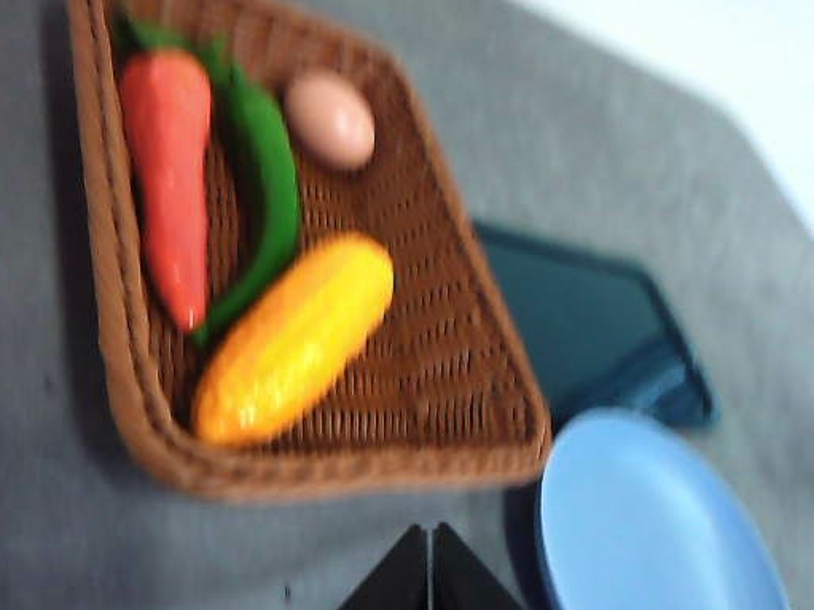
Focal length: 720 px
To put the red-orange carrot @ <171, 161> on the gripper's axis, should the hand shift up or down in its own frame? Up
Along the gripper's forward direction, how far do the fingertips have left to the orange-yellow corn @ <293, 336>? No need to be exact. Approx. 175mm
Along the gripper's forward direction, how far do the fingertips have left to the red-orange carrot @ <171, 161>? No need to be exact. Approx. 226mm
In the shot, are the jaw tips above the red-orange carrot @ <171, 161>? No
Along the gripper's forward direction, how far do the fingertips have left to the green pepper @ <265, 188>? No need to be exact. Approx. 259mm
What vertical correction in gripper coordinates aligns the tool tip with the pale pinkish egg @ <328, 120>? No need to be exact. 60mm up
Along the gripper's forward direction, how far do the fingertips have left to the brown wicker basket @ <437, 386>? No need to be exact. Approx. 240mm
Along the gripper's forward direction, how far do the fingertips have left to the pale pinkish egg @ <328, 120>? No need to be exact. Approx. 333mm
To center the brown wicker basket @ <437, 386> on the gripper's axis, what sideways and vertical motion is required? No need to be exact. 2mm to the right, 67mm down
